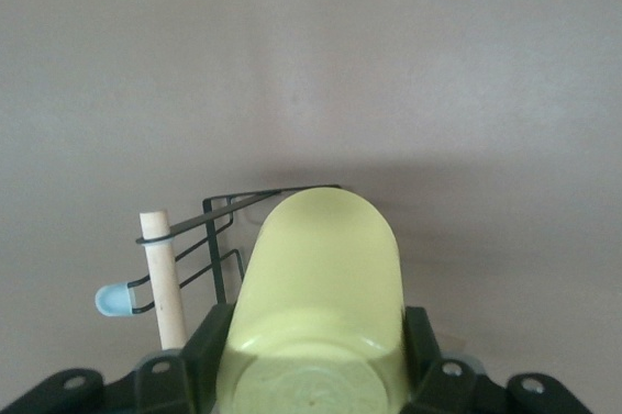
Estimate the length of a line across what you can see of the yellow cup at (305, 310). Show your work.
True size ≈ 5.5 cm
Opposite edges: (235, 310), (402, 310)
Size in the image = 402 − 235 = 167 px
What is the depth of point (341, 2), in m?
0.363
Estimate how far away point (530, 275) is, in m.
0.354
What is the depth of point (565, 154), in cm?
34.0
